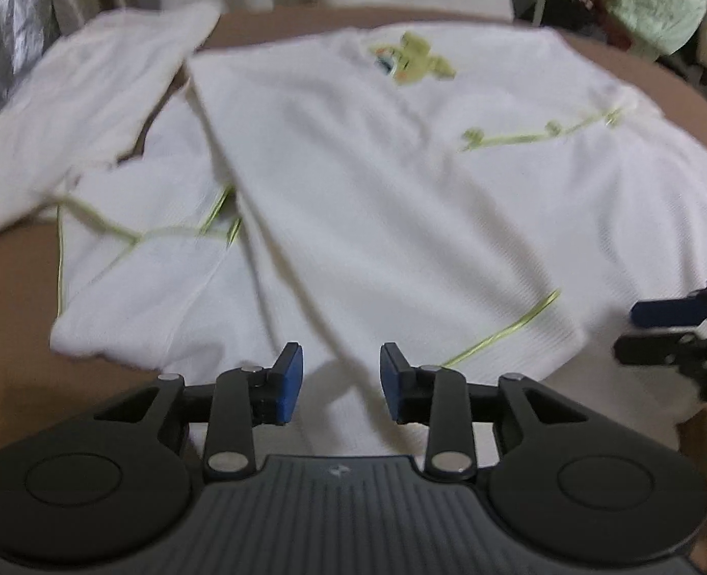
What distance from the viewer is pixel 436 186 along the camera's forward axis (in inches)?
10.95

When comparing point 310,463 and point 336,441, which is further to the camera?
point 336,441

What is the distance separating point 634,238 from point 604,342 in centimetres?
11.4

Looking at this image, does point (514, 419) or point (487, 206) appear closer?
point (514, 419)

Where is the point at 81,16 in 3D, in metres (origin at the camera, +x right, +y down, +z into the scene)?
(-0.719, -0.722, 0.627)

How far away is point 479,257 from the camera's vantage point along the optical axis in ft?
0.804

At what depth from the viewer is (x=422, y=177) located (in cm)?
28.3

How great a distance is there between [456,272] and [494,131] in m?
0.182

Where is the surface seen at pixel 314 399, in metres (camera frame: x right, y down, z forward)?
(-0.021, 0.061, 0.202)

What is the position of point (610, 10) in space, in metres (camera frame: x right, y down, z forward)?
(0.777, -0.796, 0.702)

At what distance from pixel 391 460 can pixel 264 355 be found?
0.164 meters

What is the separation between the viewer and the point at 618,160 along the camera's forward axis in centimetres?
30.3

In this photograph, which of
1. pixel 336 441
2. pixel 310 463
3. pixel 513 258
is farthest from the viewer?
pixel 513 258

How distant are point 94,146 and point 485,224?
377 millimetres

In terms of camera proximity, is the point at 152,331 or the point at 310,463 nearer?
the point at 310,463

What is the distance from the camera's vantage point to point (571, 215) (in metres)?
0.286

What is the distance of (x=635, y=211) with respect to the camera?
27.5 centimetres

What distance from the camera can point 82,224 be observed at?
10.22 inches

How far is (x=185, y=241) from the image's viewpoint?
26.2 centimetres

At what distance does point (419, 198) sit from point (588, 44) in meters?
0.565

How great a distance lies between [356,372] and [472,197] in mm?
157

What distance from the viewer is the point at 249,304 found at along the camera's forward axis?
0.779ft

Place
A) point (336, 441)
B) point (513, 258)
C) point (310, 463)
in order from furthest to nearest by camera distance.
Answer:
point (513, 258)
point (336, 441)
point (310, 463)
